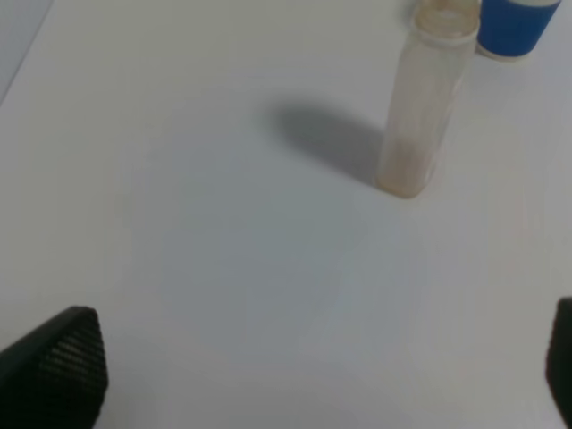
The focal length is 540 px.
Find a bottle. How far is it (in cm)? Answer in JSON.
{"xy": [441, 42], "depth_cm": 31.2}
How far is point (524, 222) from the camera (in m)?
0.39
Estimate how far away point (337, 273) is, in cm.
36.1
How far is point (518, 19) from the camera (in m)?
0.47
